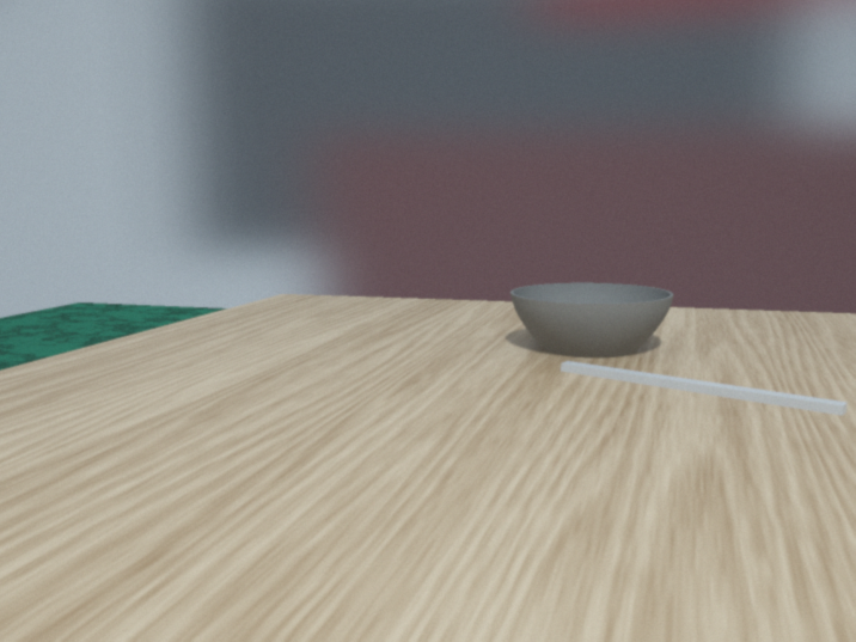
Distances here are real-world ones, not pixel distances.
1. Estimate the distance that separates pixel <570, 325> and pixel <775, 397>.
0.17 m
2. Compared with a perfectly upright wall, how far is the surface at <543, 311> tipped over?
17°
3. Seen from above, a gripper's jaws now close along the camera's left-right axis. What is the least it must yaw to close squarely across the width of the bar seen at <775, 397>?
50°
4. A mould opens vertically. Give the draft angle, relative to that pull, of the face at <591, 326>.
28°
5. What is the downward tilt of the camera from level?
10°
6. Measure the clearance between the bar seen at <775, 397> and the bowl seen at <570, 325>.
0.03 m
